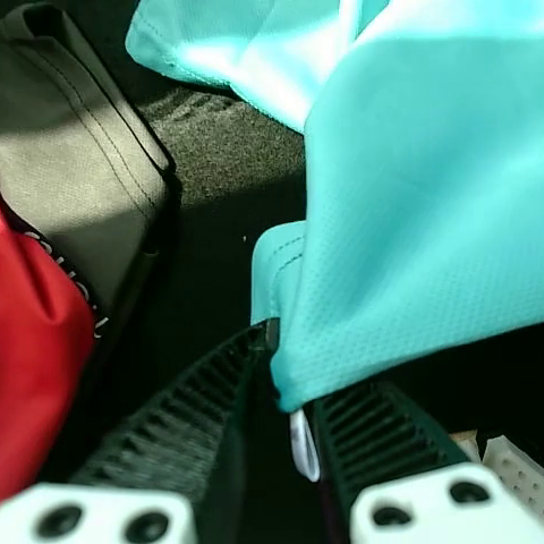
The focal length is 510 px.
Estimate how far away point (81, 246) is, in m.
0.24
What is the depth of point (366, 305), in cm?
12.5
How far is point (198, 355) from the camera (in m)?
0.27
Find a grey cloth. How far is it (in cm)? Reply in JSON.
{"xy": [73, 158], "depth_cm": 23.5}
